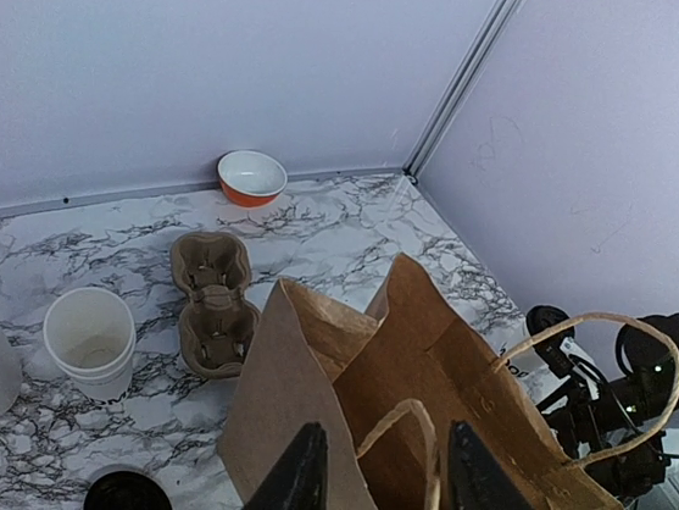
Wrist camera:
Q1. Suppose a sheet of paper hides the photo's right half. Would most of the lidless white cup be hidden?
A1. no

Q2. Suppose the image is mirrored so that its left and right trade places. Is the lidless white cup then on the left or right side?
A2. right

